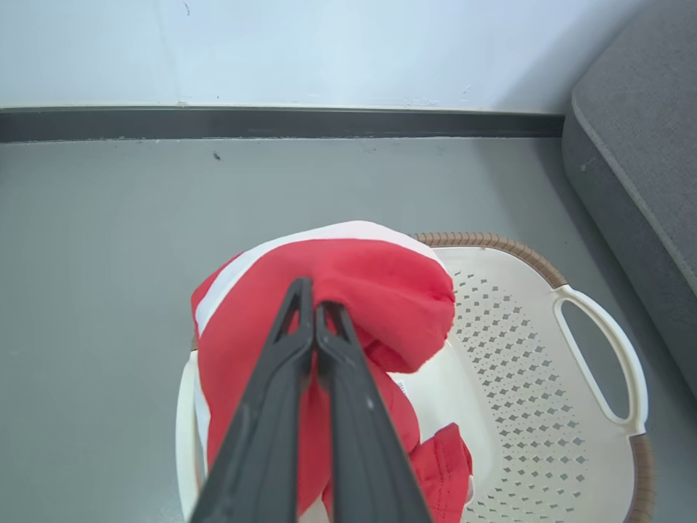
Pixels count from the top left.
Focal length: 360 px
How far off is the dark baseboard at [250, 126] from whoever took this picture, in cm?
49.0 centimeters
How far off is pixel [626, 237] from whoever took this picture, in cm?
47.2 centimeters
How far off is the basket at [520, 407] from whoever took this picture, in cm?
34.5 centimeters
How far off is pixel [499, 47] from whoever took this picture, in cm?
48.4 centimeters
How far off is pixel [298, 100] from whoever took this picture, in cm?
48.4 centimeters
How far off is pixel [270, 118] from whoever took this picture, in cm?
48.9 centimeters
